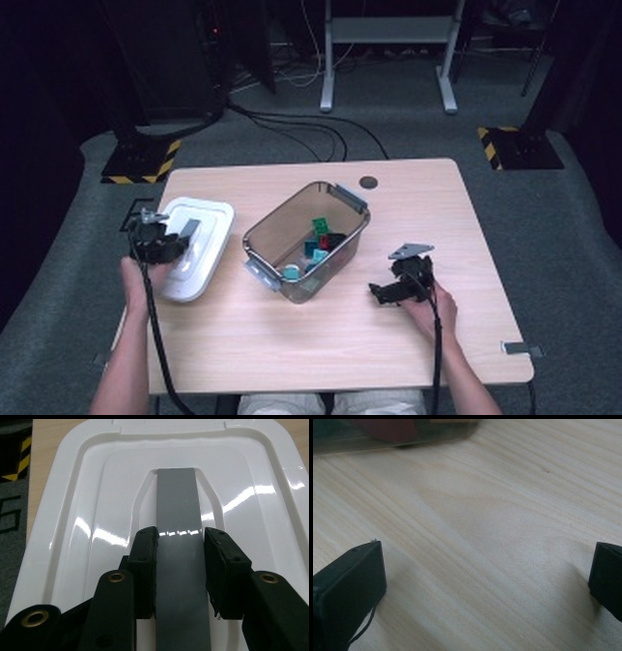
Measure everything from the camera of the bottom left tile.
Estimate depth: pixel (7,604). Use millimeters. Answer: 859 mm.
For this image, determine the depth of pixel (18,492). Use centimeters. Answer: 113.5 cm.
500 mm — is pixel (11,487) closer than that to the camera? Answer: Nope.
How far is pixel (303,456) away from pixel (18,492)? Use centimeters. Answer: 126.9 cm.
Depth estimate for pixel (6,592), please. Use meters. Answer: 0.883 m.
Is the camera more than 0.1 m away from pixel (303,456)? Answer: Yep.
